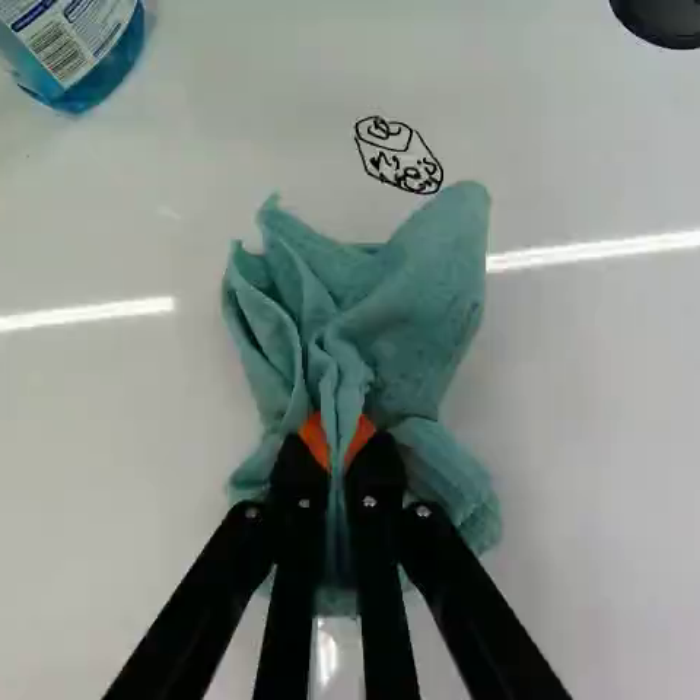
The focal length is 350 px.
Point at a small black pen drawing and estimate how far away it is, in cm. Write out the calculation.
Position in the image: (397, 156)
Edges: (355, 138), (442, 171)
Size in pixels = sqrt((442 - 355)^2 + (171 - 138)^2) = 93 px
True size: about 6.7 cm
Depth = focal length * true size / size in pixels = 350 * 6.7 / 93 = 25.2 cm
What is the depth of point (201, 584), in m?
0.099
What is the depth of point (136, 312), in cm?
23.9
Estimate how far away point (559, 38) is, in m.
0.249
